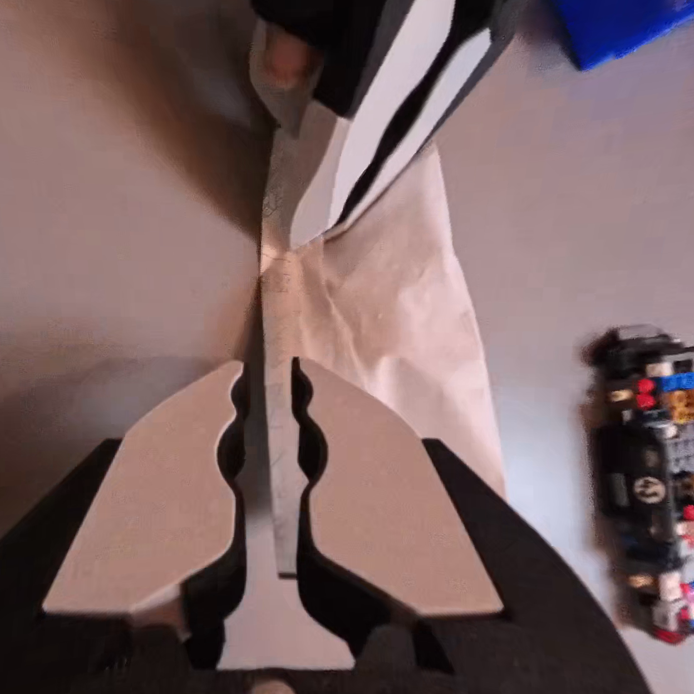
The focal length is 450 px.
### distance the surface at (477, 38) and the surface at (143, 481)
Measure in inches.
6.6 inches

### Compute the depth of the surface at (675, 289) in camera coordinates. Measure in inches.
I'd estimate 11.8 inches.

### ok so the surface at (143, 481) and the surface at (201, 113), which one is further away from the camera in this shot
The surface at (201, 113) is the more distant one.

